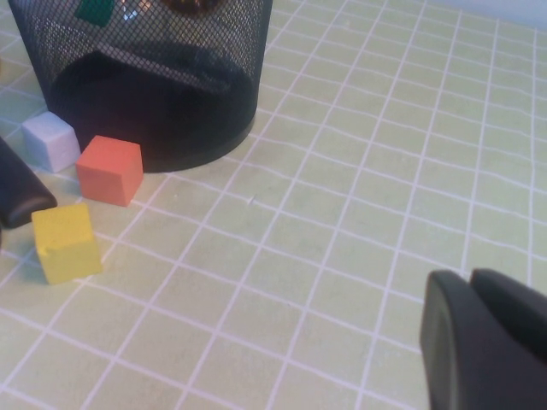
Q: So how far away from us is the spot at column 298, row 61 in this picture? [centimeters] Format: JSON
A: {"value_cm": 57.2}
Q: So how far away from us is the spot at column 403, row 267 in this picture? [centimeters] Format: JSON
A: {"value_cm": 40.2}
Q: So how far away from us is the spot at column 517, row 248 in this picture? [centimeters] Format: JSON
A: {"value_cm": 42.5}
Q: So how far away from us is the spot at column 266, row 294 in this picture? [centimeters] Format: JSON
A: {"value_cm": 35.3}
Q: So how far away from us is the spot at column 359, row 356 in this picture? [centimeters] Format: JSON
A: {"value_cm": 34.7}
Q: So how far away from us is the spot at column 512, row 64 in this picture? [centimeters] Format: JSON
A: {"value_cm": 62.2}
